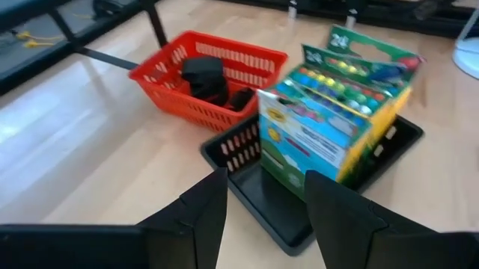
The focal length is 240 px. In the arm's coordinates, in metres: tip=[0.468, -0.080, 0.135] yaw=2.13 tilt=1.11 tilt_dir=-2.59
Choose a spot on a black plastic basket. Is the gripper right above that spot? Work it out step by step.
Black plastic basket: pixel (269, 190)
Spot straight below the gripper: (251, 263)
Offset right in the image: about 0.018 m
Offset up in the image: about 0.063 m
Image right, in the arm's axes = (cos(yaw), sin(yaw)) = (cos(2.13), sin(2.13)) = (-0.531, 0.848)
Image up, in the arm's axes = (-sin(yaw), cos(yaw)) = (-0.848, -0.531)
Move = offset right * image right + offset up * image up = 0.018 * (-0.531, 0.848) + 0.063 * (-0.848, -0.531) = (-0.063, -0.018) m
Target = tip + move = (0.468, -0.080) + (-0.063, -0.018) = (0.405, -0.098) m
Distance to move = sqrt((-0.063)^2 + (-0.018)^2) = 0.066 m
Lined up (within 0.02 m)? 0.066 >= 0.02, so no
